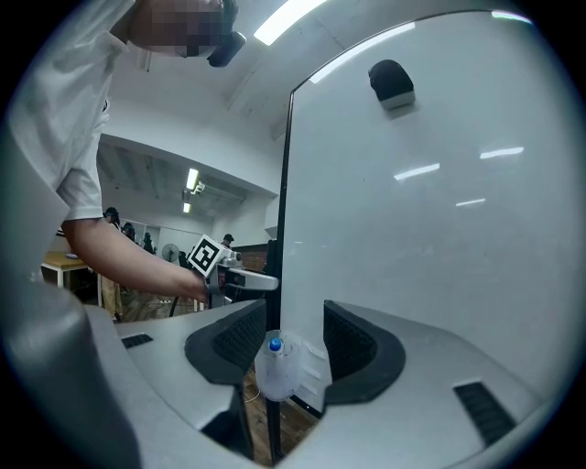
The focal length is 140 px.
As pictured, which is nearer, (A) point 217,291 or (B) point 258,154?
(A) point 217,291

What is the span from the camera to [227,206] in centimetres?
481.4

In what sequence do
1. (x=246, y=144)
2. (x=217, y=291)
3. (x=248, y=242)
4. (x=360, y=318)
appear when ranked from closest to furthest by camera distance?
(x=360, y=318) → (x=217, y=291) → (x=246, y=144) → (x=248, y=242)

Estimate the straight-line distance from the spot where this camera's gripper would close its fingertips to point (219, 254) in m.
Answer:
0.190

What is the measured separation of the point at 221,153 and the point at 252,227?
1.777m

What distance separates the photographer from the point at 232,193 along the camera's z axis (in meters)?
3.707

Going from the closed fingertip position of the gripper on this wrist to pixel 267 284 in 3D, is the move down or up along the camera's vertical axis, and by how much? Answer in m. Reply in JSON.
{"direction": "down", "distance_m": 0.040}

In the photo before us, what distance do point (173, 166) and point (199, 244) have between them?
424.7cm

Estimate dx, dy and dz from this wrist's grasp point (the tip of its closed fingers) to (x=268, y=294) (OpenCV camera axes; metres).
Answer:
(-0.044, 0.070, 0.153)

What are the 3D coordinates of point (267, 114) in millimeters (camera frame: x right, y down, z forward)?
(-447, -1987, 1873)

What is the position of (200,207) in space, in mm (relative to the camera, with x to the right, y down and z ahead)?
(-3847, -1049, 4929)

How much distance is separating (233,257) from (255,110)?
8.558 ft

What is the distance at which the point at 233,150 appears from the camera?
5.652 ft

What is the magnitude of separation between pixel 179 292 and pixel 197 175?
3.501 meters

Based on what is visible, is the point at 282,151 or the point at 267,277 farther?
the point at 282,151

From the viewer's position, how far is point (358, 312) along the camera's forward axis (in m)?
0.071

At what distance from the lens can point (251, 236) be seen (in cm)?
304.5

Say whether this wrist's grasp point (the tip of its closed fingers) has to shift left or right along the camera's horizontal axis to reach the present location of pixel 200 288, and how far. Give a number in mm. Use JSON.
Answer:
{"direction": "left", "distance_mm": 175}

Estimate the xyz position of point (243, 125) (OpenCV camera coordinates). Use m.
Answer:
(-0.826, -1.743, 1.806)

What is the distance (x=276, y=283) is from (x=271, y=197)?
7.174ft

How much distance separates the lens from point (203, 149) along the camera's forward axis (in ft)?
4.751

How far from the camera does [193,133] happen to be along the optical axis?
133.7 cm

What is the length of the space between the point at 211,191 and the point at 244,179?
239.6cm

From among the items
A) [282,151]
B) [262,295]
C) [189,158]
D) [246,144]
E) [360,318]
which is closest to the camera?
[360,318]

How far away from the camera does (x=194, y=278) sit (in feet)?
0.743

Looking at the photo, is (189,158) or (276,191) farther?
(276,191)

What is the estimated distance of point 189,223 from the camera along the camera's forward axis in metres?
5.097
